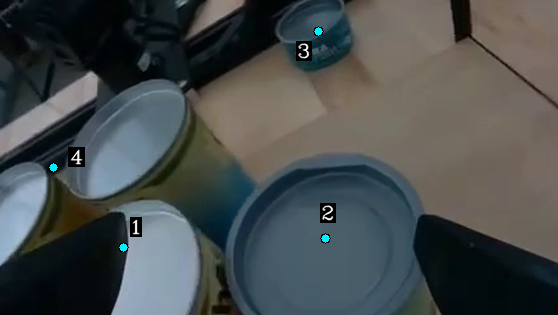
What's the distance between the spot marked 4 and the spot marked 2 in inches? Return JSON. {"result_in": 17.1}
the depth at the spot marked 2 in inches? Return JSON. {"result_in": 5.2}
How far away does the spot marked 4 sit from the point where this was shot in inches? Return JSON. {"result_in": 18.3}
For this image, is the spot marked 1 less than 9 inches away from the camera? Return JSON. {"result": true}
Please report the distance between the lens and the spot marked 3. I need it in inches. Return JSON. {"result_in": 14.5}
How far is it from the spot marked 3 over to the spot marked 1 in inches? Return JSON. {"result_in": 12.2}
